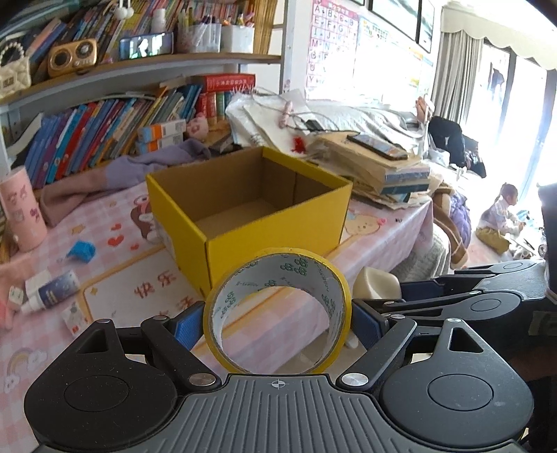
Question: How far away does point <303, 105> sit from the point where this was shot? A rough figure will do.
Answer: about 79 centimetres

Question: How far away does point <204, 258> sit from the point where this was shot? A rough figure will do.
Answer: about 25 centimetres

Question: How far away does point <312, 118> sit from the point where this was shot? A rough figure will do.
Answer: about 73 centimetres

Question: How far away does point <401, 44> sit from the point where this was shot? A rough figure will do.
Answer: about 162 centimetres

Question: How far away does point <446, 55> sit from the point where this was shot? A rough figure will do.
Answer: about 220 centimetres

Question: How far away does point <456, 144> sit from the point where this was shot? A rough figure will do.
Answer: about 204 centimetres

